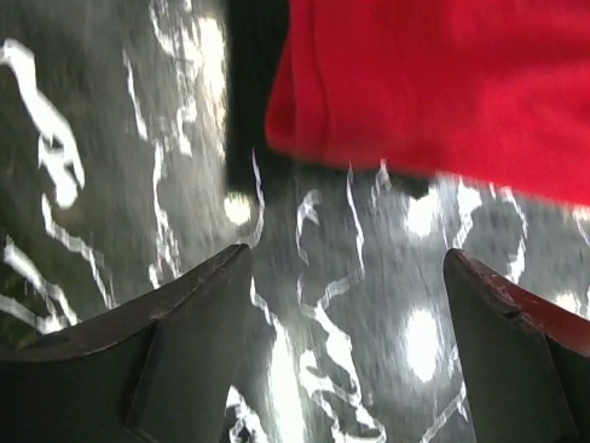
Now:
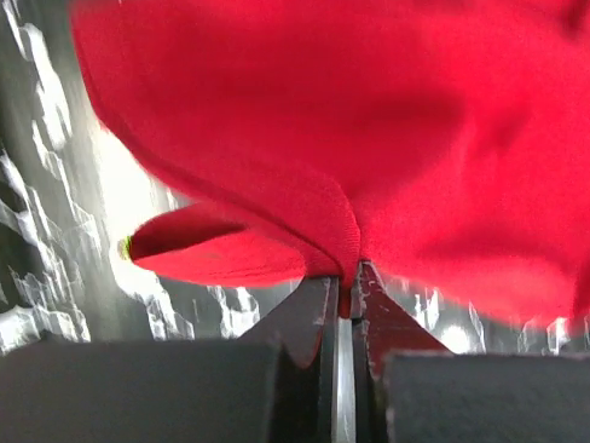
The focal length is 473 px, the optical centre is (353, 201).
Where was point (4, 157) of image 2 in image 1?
[10, 251]
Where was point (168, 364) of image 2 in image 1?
on the gripper
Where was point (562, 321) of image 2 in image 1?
out of view
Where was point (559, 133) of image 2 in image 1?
out of view
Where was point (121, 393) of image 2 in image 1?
on the gripper
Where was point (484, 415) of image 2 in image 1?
on the gripper
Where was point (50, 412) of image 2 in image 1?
on the gripper
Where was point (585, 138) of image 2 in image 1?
out of view
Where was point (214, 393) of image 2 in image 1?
on the gripper
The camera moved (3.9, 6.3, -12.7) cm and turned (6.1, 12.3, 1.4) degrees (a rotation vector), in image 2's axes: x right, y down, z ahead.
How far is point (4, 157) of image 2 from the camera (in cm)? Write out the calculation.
Match in image 1: (10, 251)
Lens distortion: small
Corrected for the turn = (10, 251) rotated by (-6.1, -12.3, -1.4) degrees = (-185, 332)
Parallax in x = -185 - 4 = -189 px
Pixels from centre = -185 - 353 = -538 px
Depth = (focal length * move right - pixels from centre * move ahead) / parallax = (473 * 3.9 - (-538) * (-12.7)) / (-189) = (1844.7 - 6832.6) / (-189) = -4987.9 / (-189) = 26.4 cm
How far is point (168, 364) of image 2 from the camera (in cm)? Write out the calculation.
Match in image 1: it moves with the camera, so can't triangulate
Depth by eye ≈ 3.3 cm
